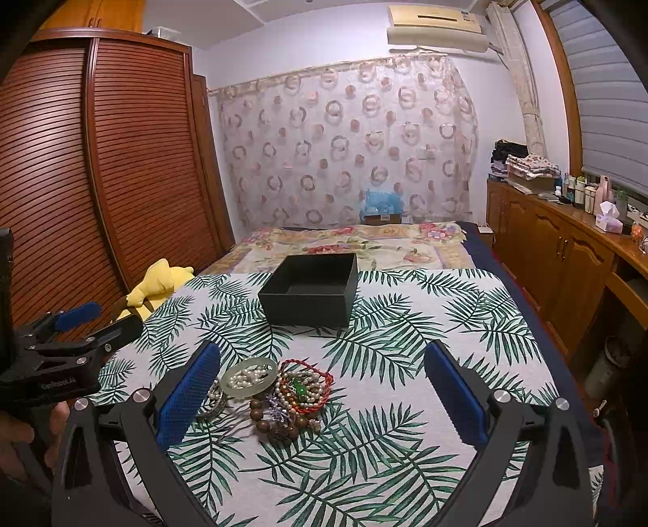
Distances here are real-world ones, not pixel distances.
The Euclidean distance from the spot at pixel <222, 271> to the spot at pixel <394, 479> measures 1162 mm.
In camera coordinates, the spot at pixel <391, 131> has a depth of 1806 mm.
Seen from the camera, the spot at pixel <308, 410> lies at a depth of 223 mm.
